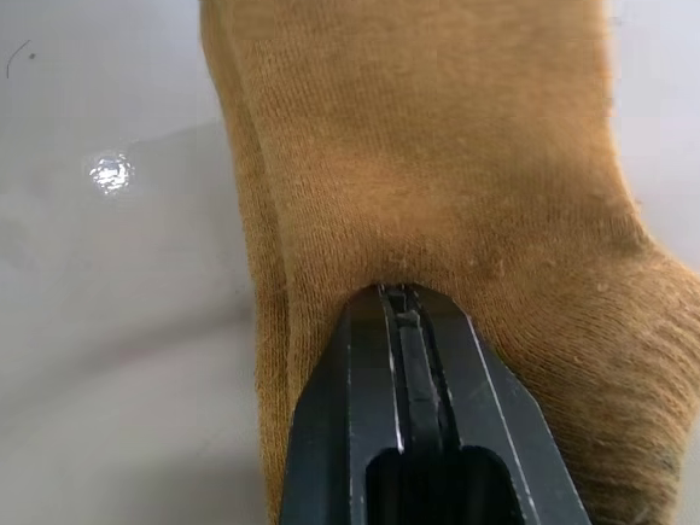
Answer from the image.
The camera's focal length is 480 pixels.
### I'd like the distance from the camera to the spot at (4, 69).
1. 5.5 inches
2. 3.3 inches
1.

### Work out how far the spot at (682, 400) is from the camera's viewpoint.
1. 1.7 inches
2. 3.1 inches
2.

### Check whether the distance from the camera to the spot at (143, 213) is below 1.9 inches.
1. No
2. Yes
1.

